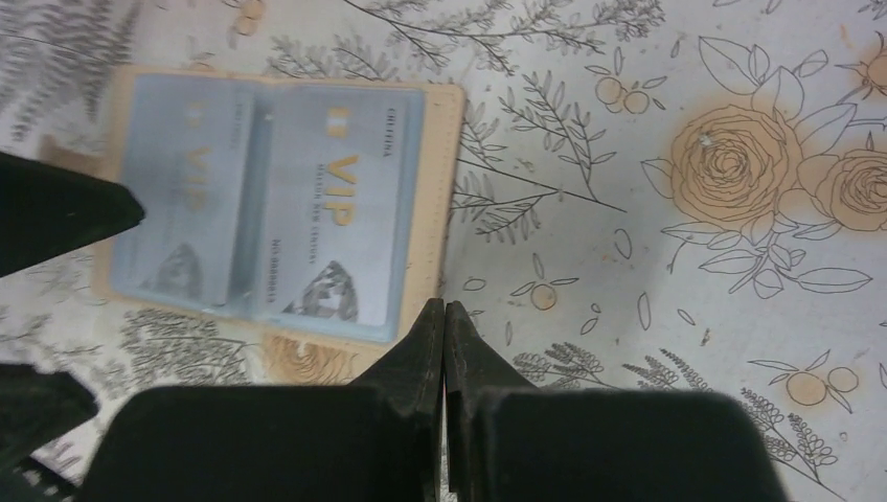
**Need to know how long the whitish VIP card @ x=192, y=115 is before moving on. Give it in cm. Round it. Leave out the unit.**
9

